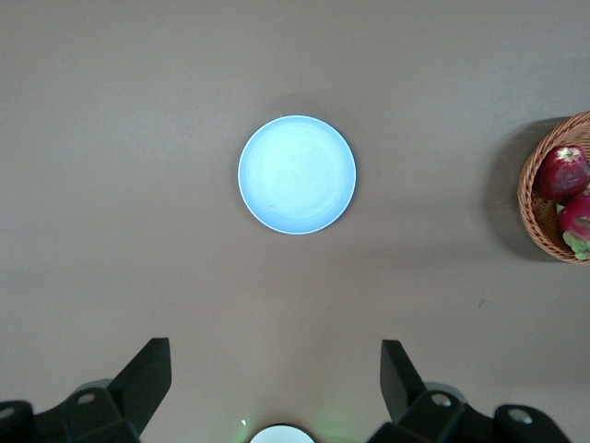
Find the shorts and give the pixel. I can't see the shorts here.
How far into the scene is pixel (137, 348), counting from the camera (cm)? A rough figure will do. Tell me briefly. About 70 centimeters from the camera.
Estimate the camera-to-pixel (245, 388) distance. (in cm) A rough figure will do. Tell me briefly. Around 71 centimeters.
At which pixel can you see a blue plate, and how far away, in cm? (297, 174), 62 centimeters
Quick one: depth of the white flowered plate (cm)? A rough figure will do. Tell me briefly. There isn't a white flowered plate in this view.
